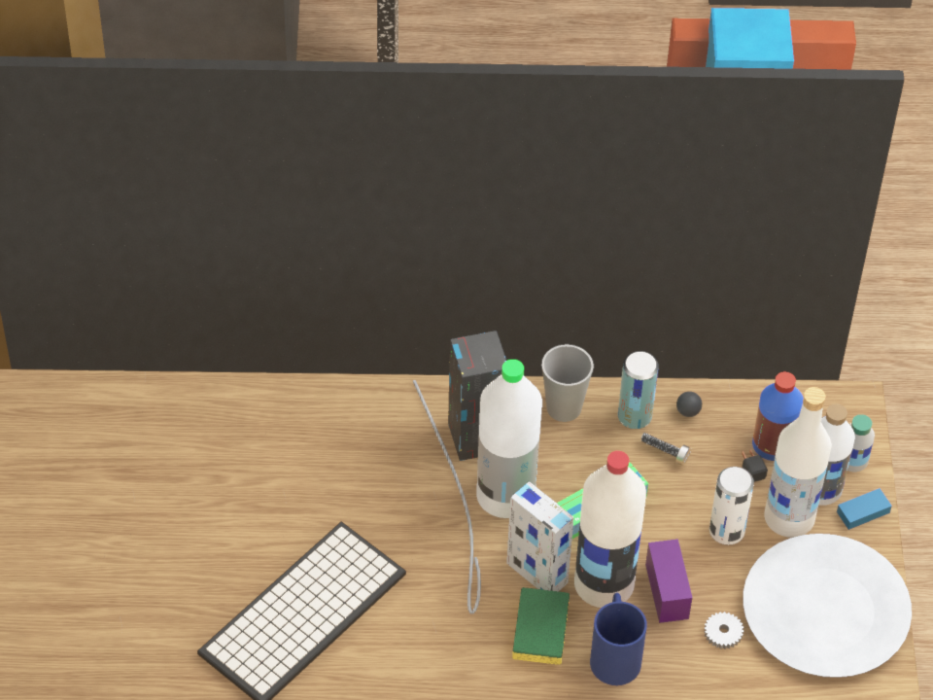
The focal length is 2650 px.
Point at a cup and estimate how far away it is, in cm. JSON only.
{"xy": [566, 381], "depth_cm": 407.1}
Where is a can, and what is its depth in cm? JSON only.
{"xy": [638, 390], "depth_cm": 397.4}
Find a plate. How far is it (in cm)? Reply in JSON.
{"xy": [827, 605], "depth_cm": 386.5}
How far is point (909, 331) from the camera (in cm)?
525.3
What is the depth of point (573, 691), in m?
3.77
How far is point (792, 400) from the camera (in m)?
3.93
